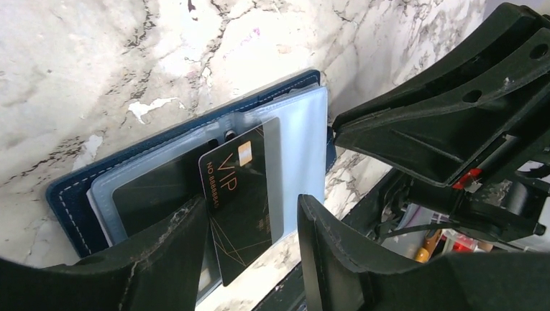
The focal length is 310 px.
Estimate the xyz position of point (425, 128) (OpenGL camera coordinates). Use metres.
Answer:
(0.095, 0.017, -0.196)

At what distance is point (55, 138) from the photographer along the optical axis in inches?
3.98

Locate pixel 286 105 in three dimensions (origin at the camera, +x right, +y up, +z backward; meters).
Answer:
(0.006, 0.026, -0.166)

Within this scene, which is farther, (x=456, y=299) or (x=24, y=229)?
(x=24, y=229)

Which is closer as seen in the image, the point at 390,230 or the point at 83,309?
the point at 83,309

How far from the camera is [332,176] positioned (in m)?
0.271

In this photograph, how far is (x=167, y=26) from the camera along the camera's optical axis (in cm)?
11.9

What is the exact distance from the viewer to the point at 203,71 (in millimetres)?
138

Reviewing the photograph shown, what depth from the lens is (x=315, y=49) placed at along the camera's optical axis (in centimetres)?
19.8

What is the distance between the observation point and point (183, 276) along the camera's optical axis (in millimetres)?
99

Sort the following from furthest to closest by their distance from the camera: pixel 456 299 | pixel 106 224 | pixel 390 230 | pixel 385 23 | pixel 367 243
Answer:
pixel 390 230 > pixel 385 23 > pixel 106 224 > pixel 367 243 > pixel 456 299

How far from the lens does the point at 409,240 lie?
0.620 meters

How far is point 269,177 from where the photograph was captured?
0.172 meters

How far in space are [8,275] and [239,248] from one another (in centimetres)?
14.0

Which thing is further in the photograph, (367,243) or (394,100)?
(394,100)

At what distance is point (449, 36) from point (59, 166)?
18.34 inches

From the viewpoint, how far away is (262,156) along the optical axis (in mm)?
162

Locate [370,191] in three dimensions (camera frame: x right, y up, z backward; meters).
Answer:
(0.110, -0.042, -0.361)

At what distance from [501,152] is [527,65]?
55 mm

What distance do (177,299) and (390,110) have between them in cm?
15.9

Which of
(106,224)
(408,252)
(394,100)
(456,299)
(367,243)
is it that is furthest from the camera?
(408,252)

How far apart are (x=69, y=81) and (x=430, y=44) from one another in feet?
1.236

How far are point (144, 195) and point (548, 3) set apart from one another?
23.7 cm
